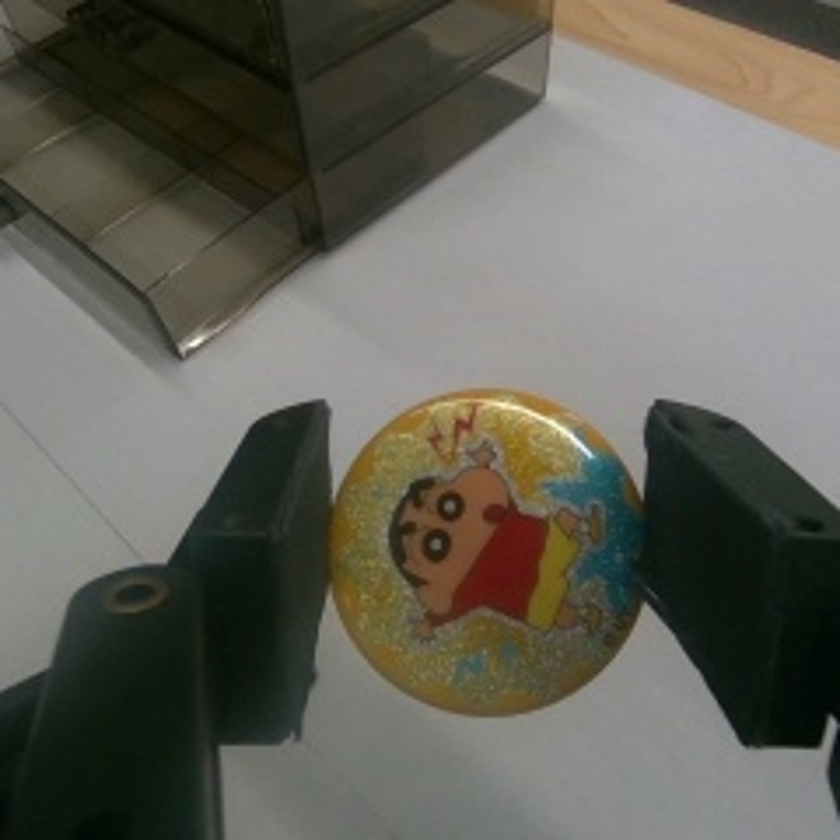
Query: How much is the width of the round badge?
Result: 3.5 cm
Query: Camera distance of the round badge?
Result: 8.6 cm
